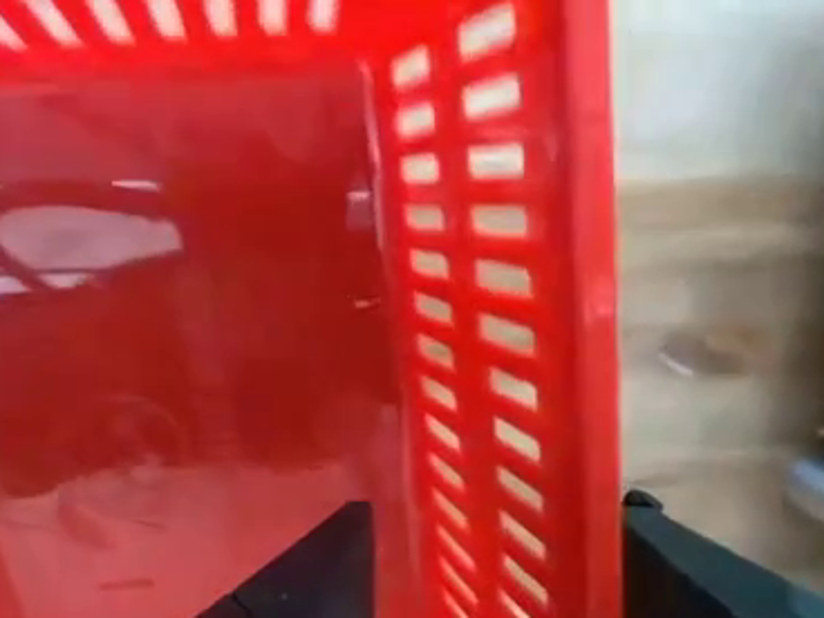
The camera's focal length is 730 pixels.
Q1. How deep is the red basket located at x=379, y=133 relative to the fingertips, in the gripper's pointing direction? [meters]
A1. Close to 0.036 m.

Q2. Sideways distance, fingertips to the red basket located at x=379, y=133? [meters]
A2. Looks like 0.019 m left.

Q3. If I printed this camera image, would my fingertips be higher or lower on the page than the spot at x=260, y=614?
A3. In the camera image, the fingertips appear higher than the spot at x=260, y=614.

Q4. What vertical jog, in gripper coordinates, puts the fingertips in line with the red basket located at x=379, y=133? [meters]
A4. Move 0.056 m up.

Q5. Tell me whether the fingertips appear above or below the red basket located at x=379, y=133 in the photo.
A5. The fingertips appear below the red basket located at x=379, y=133 in the photo.

